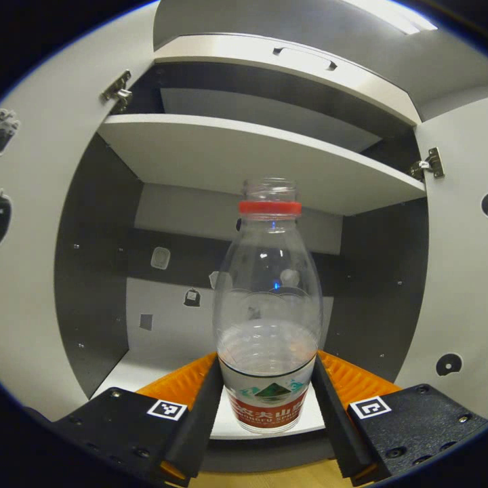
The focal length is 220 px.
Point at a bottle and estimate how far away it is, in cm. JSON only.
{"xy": [269, 318], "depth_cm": 8.7}
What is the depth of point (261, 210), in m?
0.09
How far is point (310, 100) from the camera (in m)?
0.28
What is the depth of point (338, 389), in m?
0.08
